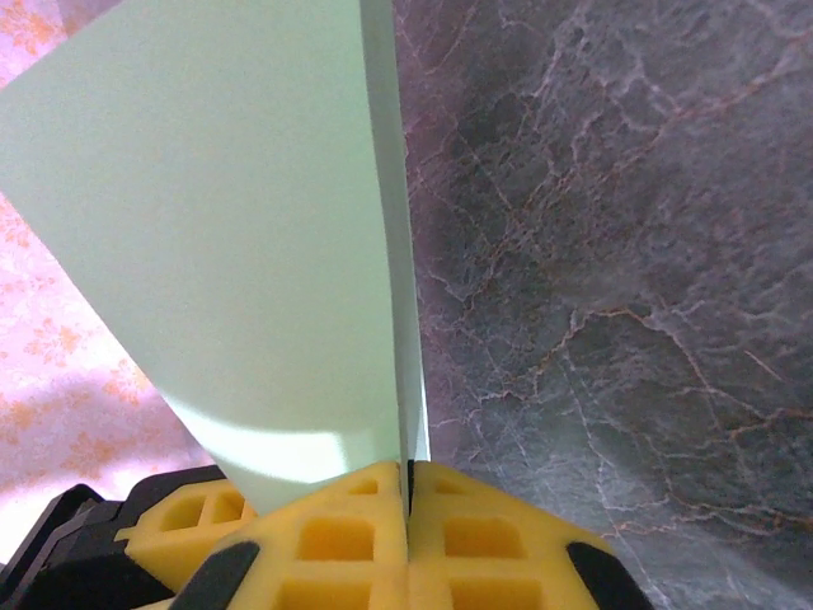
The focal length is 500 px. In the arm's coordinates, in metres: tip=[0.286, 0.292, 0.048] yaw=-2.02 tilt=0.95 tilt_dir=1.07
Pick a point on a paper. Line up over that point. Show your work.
Paper: pixel (221, 191)
Going straight down, the gripper lands at: (527, 427)
Error right in the picture: about -0.021 m
Error up in the picture: about 0.054 m
Picture right, in the arm's axes = (cos(yaw), sin(yaw)) = (cos(-2.02), sin(-2.02)) = (-0.434, -0.901)
Picture up, in the arm's axes = (-sin(yaw), cos(yaw)) = (0.901, -0.434)
Move = error right * picture right + error up * picture up = -0.021 * (-0.434, -0.901) + 0.054 * (0.901, -0.434) = (0.058, -0.005) m
New position = tip + move = (0.286, 0.292) + (0.058, -0.005) = (0.344, 0.287) m
Distance to move = sqrt(0.058^2 + (-0.005)^2) = 0.058 m
Lined up to begin with (within 0.02 m)? 0.058 >= 0.02, so no
